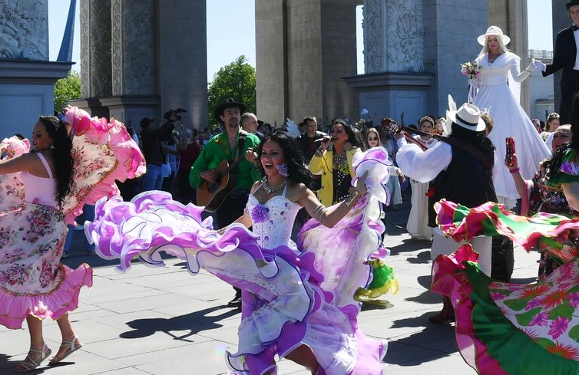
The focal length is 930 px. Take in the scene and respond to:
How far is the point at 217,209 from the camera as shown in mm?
9569

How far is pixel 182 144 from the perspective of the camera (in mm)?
20473

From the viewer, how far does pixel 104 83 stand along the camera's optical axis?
26.4 meters

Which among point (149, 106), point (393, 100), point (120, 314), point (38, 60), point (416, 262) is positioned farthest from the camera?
point (149, 106)

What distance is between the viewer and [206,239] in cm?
517

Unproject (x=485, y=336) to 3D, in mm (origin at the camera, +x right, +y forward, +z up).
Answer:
(948, 4404, -720)

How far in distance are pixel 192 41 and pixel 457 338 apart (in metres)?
21.0

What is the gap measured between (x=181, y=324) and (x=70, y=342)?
147 centimetres

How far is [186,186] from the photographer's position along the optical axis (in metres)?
17.5

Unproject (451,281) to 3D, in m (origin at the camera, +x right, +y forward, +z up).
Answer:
(0.82, 4.60, -0.47)

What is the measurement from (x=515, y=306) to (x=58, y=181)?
397cm

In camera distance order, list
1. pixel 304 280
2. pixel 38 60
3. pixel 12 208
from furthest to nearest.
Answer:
pixel 38 60, pixel 12 208, pixel 304 280

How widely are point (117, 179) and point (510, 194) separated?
450cm

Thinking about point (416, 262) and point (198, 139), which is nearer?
point (416, 262)

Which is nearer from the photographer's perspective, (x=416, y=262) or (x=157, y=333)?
(x=157, y=333)

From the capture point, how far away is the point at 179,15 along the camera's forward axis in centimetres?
2454

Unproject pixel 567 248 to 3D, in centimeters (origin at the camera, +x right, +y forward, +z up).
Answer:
(139, 454, -31)

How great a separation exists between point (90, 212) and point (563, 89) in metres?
8.58

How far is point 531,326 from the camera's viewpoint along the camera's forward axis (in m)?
4.36

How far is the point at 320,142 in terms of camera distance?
1268 cm

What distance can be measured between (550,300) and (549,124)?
11987 millimetres

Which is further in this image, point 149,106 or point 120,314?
point 149,106

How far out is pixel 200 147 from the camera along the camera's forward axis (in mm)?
17850
